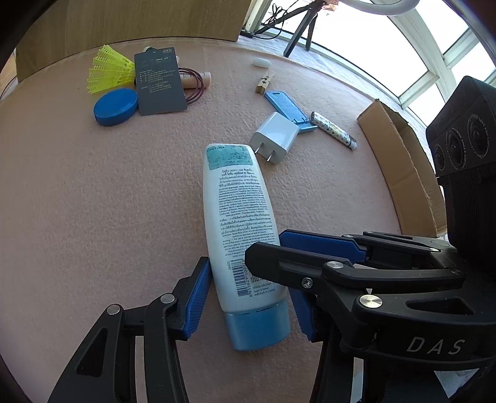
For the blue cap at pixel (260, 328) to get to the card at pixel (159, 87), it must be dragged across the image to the left.
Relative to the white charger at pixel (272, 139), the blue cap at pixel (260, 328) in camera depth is closer.
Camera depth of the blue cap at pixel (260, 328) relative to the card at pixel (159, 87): closer.
